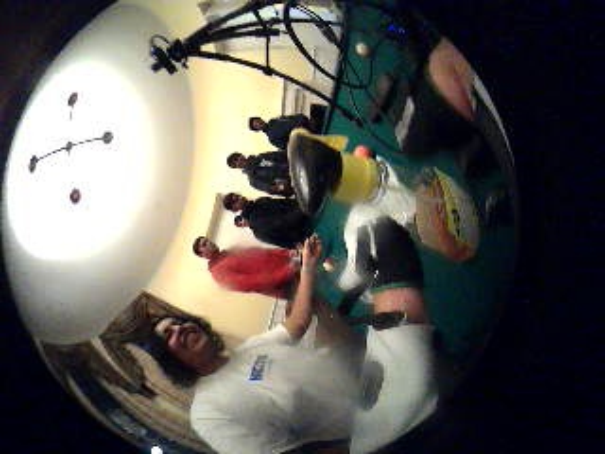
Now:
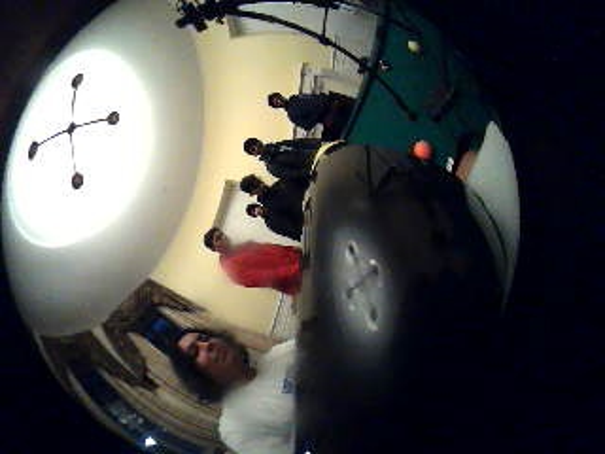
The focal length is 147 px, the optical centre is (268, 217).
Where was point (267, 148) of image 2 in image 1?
[249, 161]
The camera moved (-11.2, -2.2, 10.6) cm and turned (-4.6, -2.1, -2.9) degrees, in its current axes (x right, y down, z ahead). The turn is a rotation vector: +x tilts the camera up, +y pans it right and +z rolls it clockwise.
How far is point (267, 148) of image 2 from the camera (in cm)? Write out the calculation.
In image 1: (249, 161)
Lens distortion: small
Corrected for the turn = (249, 161) rotated by (4.6, 2.1, 2.9) degrees = (257, 146)
Parallax in x = 257 - 267 = -10 px
Pixels from centre = 257 - 268 = -11 px
Depth = (focal length * move right - pixels from centre * move ahead) / parallax = (147 * (-11.2) - (-11) * 10.6) / (-10) = (-1646.4 - (-116.6)) / (-10) = -1529.8 / (-10) = 153.0 cm
